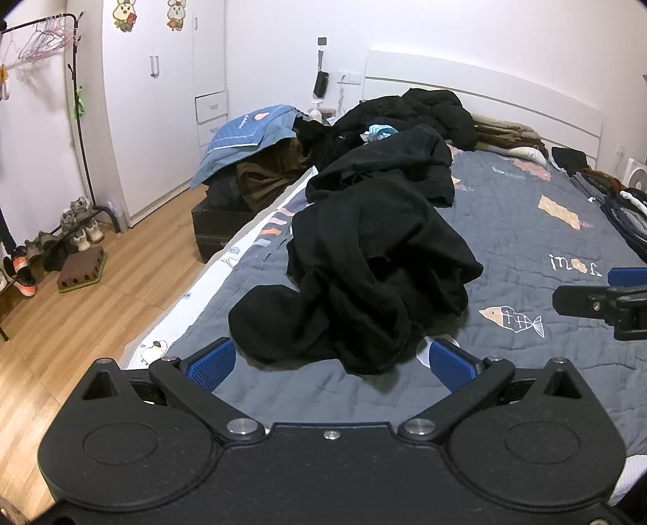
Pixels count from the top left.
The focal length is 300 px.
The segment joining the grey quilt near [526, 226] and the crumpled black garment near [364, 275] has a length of 0.674 meters.
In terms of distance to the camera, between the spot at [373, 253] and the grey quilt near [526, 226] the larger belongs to the grey quilt near [526, 226].
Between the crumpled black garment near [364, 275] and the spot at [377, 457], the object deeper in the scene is the crumpled black garment near [364, 275].
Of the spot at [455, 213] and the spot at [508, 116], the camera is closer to the spot at [455, 213].
